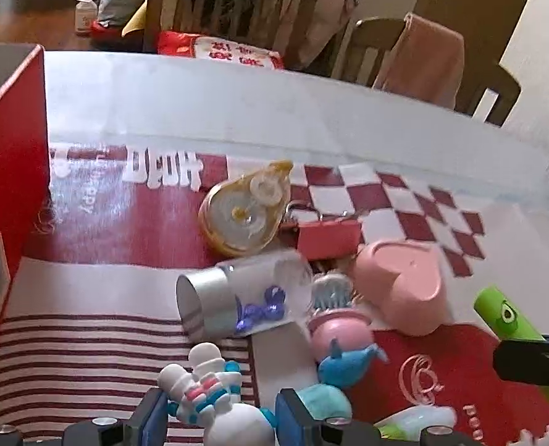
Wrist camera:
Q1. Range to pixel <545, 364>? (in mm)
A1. around 139 mm

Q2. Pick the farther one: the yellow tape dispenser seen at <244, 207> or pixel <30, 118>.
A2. the yellow tape dispenser seen at <244, 207>

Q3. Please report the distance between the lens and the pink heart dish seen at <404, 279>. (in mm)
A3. around 281 mm

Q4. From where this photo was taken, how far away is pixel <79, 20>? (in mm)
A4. around 2259 mm

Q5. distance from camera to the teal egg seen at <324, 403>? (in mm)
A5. around 205 mm

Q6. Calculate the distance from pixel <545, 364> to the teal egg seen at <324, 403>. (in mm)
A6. around 106 mm

